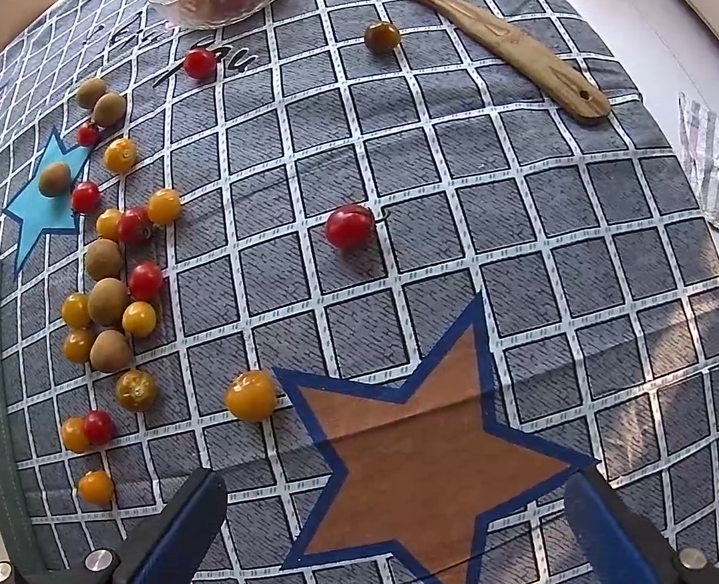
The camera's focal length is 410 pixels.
Operator: Between point column 197, row 91 and point column 581, row 446, which is nearer the lens?
Robot: Point column 581, row 446, by the look of it.
Operator: the depth at point column 302, row 177?
Robot: Its depth is about 24.2 cm.
Operator: How far is it from point column 197, row 91 over to point column 353, row 15?
Robot: 13.1 cm or so.
